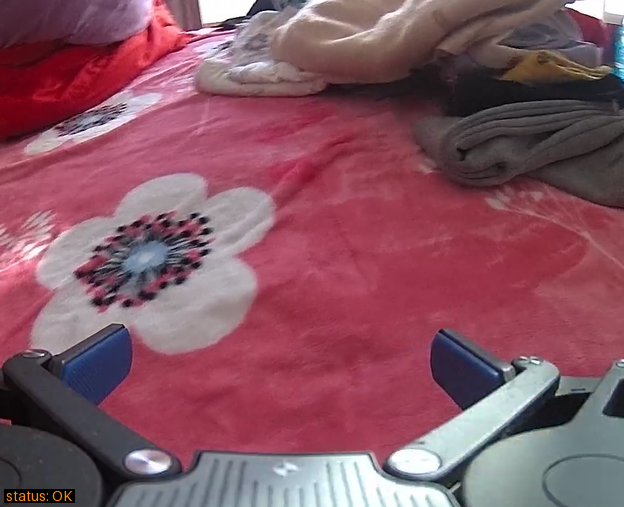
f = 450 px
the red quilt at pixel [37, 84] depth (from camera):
0.614 metres
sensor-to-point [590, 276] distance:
0.313 metres
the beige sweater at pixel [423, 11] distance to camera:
0.453 metres
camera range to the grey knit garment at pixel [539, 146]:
0.403 metres
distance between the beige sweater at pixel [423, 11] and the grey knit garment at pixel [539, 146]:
0.201 metres
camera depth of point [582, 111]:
0.400 metres
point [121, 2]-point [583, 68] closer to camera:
Point [583, 68]
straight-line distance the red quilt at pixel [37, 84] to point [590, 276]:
0.793 metres
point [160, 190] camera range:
0.439 metres
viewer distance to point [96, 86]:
0.688 metres
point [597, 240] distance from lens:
0.347 metres
